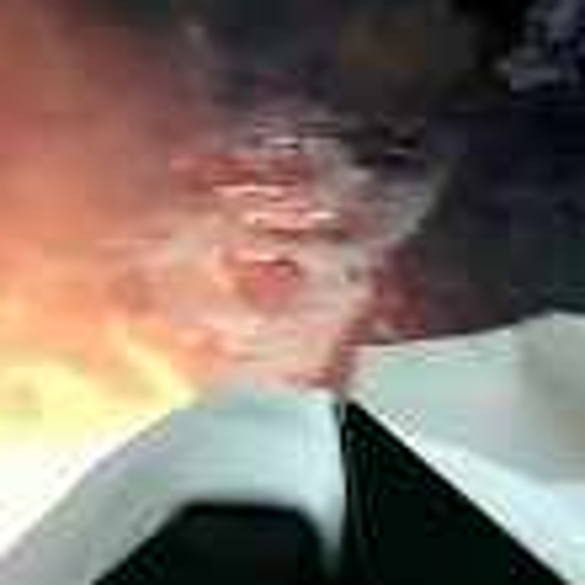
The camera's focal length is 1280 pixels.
the spot at 55,204 distance from viewpoint ... 0.763 metres.
depth of the spot at 210,343 ... 0.753 metres.
estimated depth of the spot at 332,103 ... 0.909 metres.
the spot at 167,380 observed depth ... 0.728 metres.
the spot at 353,295–the spot at 167,380 distance ... 0.150 metres.
the spot at 98,18 depth ... 0.862 metres.
